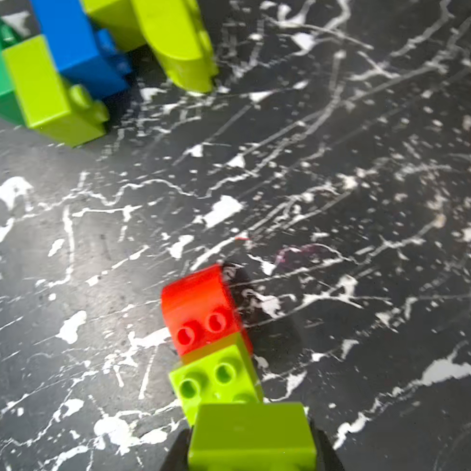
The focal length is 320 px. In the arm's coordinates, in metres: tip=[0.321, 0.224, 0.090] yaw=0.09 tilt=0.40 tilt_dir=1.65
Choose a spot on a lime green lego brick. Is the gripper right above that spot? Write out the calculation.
Lime green lego brick: pixel (253, 450)
Spot straight below the gripper: (258, 448)
Offset right in the image ≈ -0.001 m
Offset up in the image ≈ 0.010 m
Image right, in the arm's axes = (cos(yaw), sin(yaw)) = (cos(0.09), sin(0.09)) = (0.996, 0.090)
Image up, in the arm's axes = (-sin(yaw), cos(yaw)) = (-0.090, 0.996)
Move = offset right * image right + offset up * image up = -0.001 * (0.996, 0.090) + 0.010 * (-0.090, 0.996) = (-0.002, 0.010) m
Goal = tip + move = (0.321, 0.224) + (-0.002, 0.010) = (0.319, 0.234) m
Length of the move = sqrt((-0.002)^2 + 0.010^2) = 0.010 m
Lined up (within 0.02 m)? 0.010 < 0.02, so yes
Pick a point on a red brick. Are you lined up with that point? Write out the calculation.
Red brick: pixel (202, 311)
Spot straight below the gripper: (258, 448)
Offset right in the image ≈ -0.027 m
Offset up in the image ≈ 0.027 m
Image right, in the arm's axes = (cos(yaw), sin(yaw)) = (cos(0.09), sin(0.09)) = (0.996, 0.090)
Image up, in the arm's axes = (-sin(yaw), cos(yaw)) = (-0.090, 0.996)
Move = offset right * image right + offset up * image up = -0.027 * (0.996, 0.090) + 0.027 * (-0.090, 0.996) = (-0.029, 0.024) m
Goal = tip + move = (0.321, 0.224) + (-0.029, 0.024) = (0.292, 0.248) m
Length of the move = sqrt((-0.029)^2 + 0.024^2) = 0.038 m
Lined up (within 0.02 m)? 0.038 >= 0.02, so no
